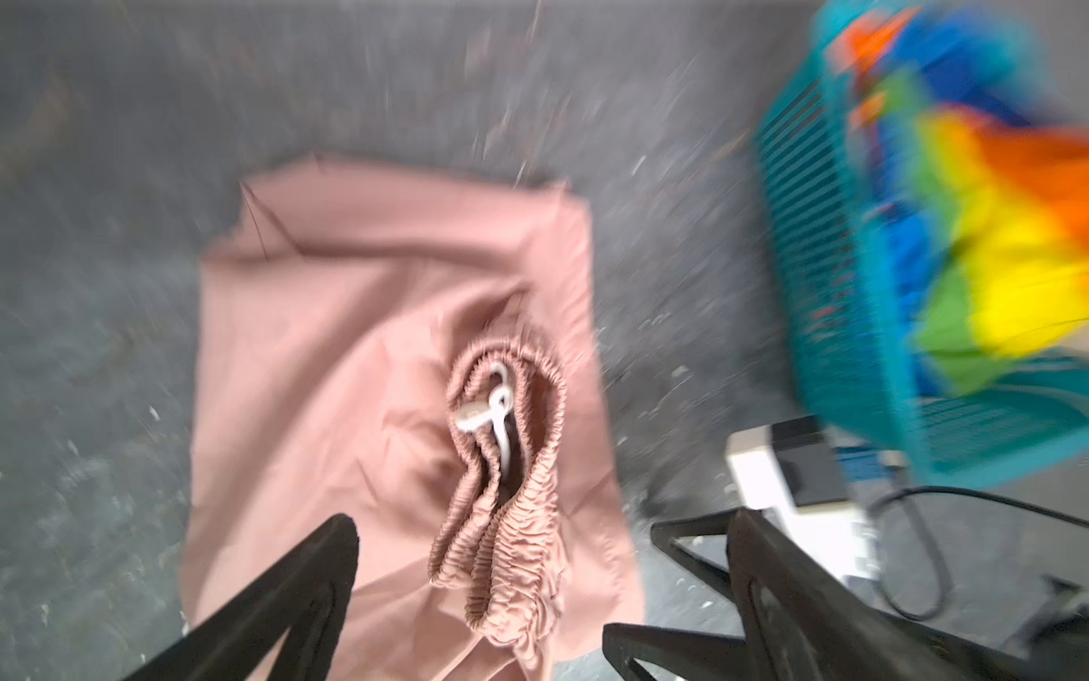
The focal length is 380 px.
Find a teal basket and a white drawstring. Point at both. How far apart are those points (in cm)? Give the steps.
Teal basket: pixel (977, 441), depth ~ 30.0 cm
White drawstring: pixel (474, 415), depth ~ 22.1 cm
Gap in the image plane ~ 38.3 cm
Depth gap = 30.0 - 22.1 = 7.9 cm
Total distance = sqrt(gap in the image plane**2 + depth gap**2) = sqrt(38.3**2 + 7.9**2) = 39.1 cm
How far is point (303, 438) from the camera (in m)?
0.227
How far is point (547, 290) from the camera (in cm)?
30.1
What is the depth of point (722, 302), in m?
0.356
